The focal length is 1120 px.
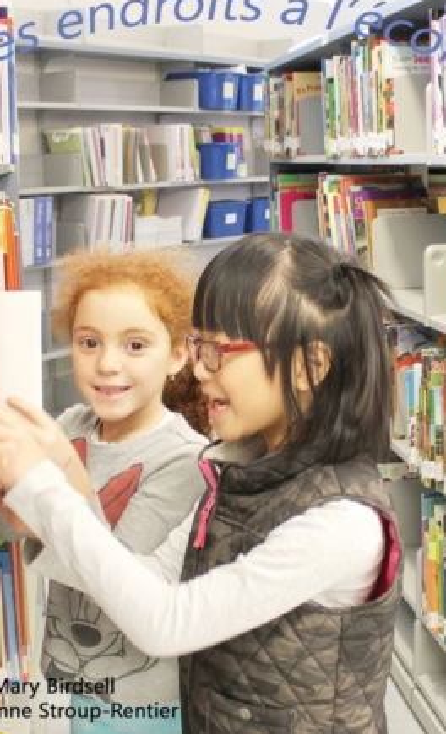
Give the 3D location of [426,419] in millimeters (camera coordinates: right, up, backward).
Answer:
(519, -134, -2849)

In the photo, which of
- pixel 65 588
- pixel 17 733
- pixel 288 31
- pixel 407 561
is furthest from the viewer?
pixel 288 31

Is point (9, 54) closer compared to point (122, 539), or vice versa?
point (122, 539)

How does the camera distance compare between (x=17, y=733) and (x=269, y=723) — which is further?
(x=17, y=733)

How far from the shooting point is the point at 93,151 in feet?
19.6

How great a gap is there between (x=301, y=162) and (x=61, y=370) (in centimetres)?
210

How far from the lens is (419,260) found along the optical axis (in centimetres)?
353

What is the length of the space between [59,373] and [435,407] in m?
3.69

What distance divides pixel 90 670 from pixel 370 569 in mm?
504

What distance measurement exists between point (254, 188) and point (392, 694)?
17.5 feet

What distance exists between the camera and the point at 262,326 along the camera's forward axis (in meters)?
1.22

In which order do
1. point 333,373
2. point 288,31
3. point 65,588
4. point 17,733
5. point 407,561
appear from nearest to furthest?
point 333,373, point 65,588, point 17,733, point 407,561, point 288,31

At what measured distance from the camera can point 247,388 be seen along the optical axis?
1.22 m

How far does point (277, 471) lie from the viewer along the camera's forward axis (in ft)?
4.15

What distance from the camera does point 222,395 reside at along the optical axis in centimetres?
123

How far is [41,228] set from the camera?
557 cm

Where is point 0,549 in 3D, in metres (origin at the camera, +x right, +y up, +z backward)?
(-0.40, -0.33, -1.99)

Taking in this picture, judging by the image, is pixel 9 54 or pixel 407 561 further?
pixel 407 561

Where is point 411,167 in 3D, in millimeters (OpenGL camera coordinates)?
(697, 737, -4154)

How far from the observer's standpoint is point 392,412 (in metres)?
1.31

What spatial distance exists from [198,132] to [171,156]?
49 centimetres

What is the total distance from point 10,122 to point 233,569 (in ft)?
5.54

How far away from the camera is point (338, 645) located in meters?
1.26
